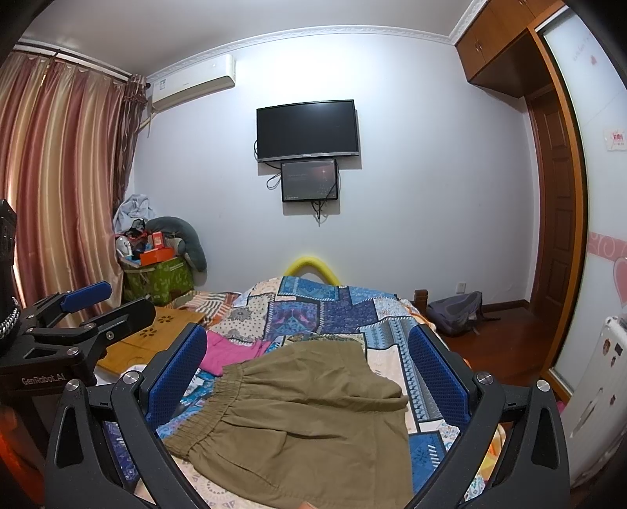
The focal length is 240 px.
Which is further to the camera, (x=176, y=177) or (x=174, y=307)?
(x=176, y=177)

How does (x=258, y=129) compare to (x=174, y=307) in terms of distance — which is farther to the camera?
(x=258, y=129)

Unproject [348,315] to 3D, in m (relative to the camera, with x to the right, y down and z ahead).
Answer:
(0.144, 0.193, 0.823)

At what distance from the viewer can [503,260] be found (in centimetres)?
159.4

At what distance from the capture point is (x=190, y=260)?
1798 mm

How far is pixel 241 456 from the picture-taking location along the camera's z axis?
0.242 meters

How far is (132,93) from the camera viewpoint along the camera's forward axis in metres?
1.419

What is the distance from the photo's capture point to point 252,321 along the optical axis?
874mm

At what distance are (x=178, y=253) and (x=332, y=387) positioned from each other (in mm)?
1674

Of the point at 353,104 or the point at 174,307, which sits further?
the point at 353,104

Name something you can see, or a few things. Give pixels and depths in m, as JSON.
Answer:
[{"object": "backpack", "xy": [457, 313], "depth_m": 1.432}]

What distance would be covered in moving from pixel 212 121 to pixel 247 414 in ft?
6.688

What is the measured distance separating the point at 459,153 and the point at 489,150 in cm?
33.6

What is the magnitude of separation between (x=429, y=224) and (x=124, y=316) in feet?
6.082

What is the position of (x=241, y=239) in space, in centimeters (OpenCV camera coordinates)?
(-50.0, -15.9, 182.6)

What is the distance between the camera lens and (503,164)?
1.415m

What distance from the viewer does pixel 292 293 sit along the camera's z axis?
3.254 feet

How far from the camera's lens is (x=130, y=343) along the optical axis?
27.90 inches
